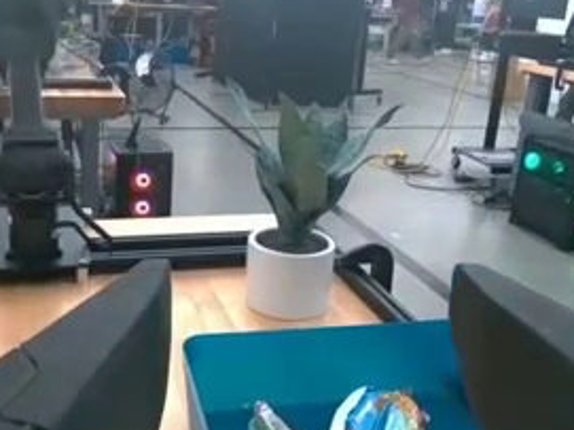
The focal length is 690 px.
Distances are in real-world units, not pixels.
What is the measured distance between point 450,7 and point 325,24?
3.006 feet

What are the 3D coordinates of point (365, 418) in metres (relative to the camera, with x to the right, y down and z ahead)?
(0.060, 0.157, 0.537)

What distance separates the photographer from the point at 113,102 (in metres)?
2.018

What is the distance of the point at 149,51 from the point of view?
193.81 inches

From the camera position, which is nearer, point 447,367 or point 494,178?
point 447,367

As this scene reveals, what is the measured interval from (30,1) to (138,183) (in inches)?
94.17

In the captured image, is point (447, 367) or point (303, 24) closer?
point (447, 367)

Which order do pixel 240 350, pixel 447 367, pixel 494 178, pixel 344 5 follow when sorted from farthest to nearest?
pixel 344 5, pixel 494 178, pixel 447 367, pixel 240 350

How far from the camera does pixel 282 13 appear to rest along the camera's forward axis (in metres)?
4.938

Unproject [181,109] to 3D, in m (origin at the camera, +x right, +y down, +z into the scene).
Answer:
(-0.797, -0.793, 5.067)

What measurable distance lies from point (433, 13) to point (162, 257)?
4.605 meters

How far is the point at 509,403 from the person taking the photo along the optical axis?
8.9 centimetres

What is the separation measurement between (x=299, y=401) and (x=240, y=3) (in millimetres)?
4638

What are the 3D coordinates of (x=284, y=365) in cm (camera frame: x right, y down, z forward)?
(-0.3, 12.6, 58.3)

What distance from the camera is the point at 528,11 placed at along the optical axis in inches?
175.28

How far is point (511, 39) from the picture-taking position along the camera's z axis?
4.299 meters

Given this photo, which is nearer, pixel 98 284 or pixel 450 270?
pixel 98 284

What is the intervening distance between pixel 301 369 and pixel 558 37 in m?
4.042

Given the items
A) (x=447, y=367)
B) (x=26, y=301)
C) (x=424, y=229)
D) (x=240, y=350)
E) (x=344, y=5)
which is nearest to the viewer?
(x=240, y=350)

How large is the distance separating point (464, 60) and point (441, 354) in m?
4.778

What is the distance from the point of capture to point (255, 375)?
1.892ft

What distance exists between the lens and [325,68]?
5061 millimetres

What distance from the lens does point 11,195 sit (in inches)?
29.55
